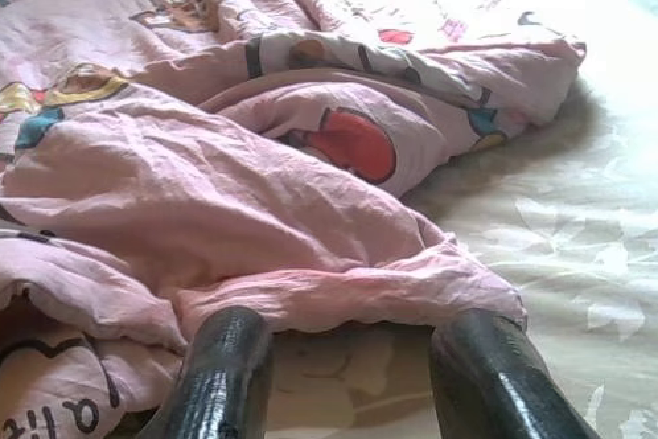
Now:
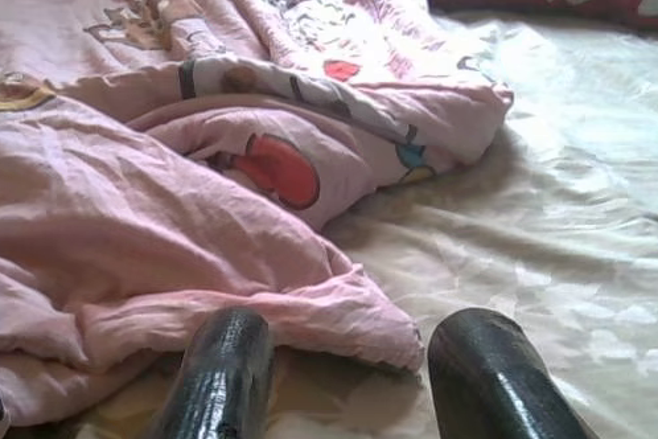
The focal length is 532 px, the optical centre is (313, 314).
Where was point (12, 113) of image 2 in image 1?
[89, 103]
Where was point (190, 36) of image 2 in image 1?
[240, 15]
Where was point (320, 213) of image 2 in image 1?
[398, 185]
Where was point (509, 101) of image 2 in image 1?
[583, 53]
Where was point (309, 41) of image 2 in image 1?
[356, 12]
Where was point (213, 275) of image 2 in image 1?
[304, 254]
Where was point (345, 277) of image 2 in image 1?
[439, 247]
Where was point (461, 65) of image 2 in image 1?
[522, 21]
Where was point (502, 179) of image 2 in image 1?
[577, 139]
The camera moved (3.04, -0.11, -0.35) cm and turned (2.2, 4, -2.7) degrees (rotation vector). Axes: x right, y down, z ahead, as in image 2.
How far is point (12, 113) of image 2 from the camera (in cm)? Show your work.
In image 1: (89, 103)
Lens distortion: small
Corrected for the turn = (89, 103) rotated by (-2.2, -4, 2.7) degrees = (58, 109)
Shift in x = 58 - 12 = 46 px
Pixels from centre = 58 - 313 = -255 px
Depth = (focal length * move right - pixels from centre * move ahead) / shift = (532 * 3.04 - (-255) * (-0.35)) / 46 = (1617.28 - 89.25) / 46 = 1528.03 / 46 = 33.2 cm
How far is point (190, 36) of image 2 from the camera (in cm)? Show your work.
In image 1: (240, 15)
Lens distortion: small
Corrected for the turn = (240, 15) rotated by (-2.2, -4, 2.7) degrees = (217, 34)
Shift in x = 217 - 190 = 27 px
Pixels from centre = 217 - 313 = -96 px
Depth = (focal length * move right - pixels from centre * move ahead) / shift = (532 * 3.04 - (-96) * (-0.35)) / 27 = (1617.28 - 33.6) / 27 = 1583.68 / 27 = 58.7 cm
